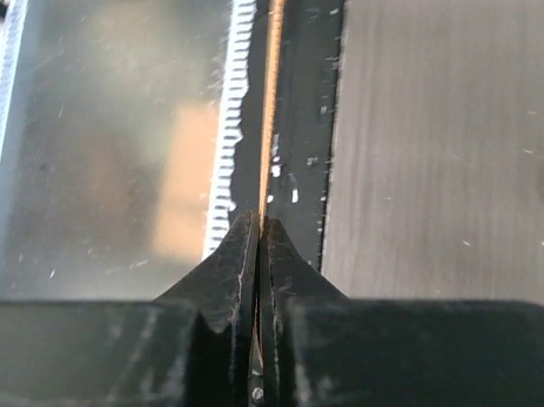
Relative to the camera, the surface at x=434, y=203 sits at a depth of 17in.
The 3D distance between the surface at x=346, y=344 and the surface at x=179, y=80 comes to 21in.
The scene depth at the surface at x=467, y=249 is 16in.
Between the surface at x=225, y=249 and the surface at x=153, y=83, the distance is 19in.
The camera sees the surface at x=179, y=80 at a depth of 21in.
The surface at x=5, y=233 is at a depth of 24in.
The distance between the lens and the surface at x=225, y=249 is 4in.
In camera coordinates, the surface at x=153, y=83 has a depth of 21in.
